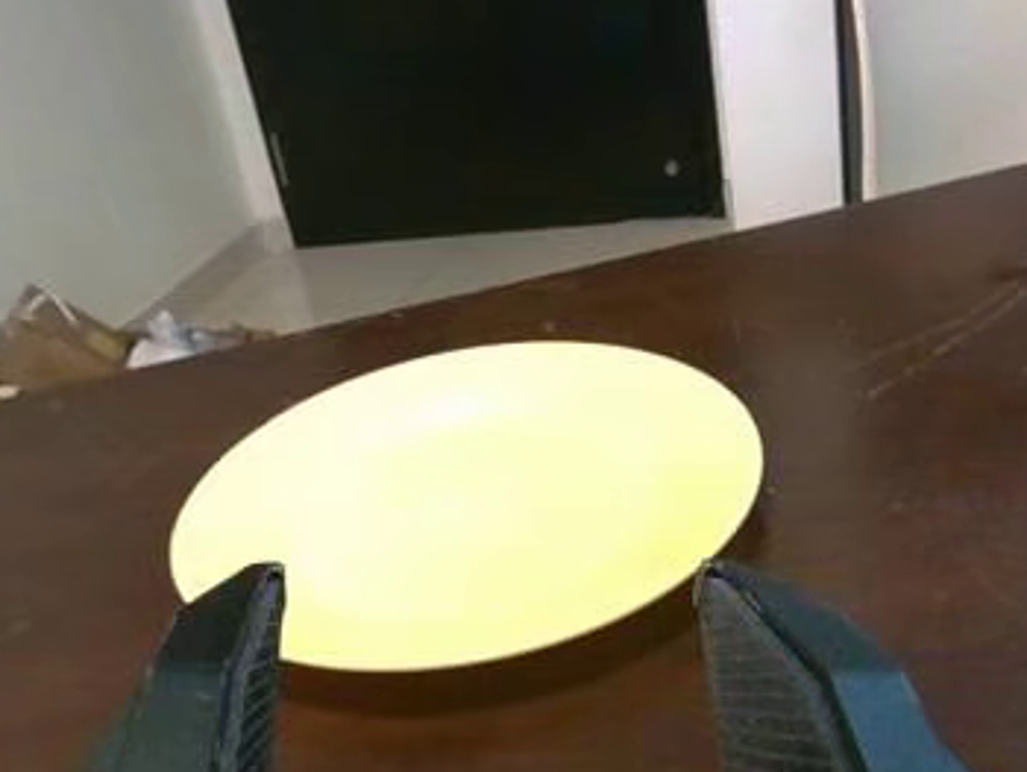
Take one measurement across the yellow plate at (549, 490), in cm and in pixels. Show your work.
True size ≈ 20.3 cm
Edge pixels: (170, 560), (762, 452)
Size in the image = √((762 − 170)² + (560 − 452)²) = 602 px
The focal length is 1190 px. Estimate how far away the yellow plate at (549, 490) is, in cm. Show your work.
Depth = focal length × true size ÷ size in the image = 1190 × 20.3 ÷ 602 = 40.1 cm
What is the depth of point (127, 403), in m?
0.613
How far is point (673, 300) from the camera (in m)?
0.559
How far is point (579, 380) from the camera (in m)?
0.488
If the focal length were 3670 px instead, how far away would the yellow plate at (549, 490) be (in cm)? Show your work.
Depth = focal length × true size ÷ size in the image = 3670 × 20.3 ÷ 602 = 123.8 cm
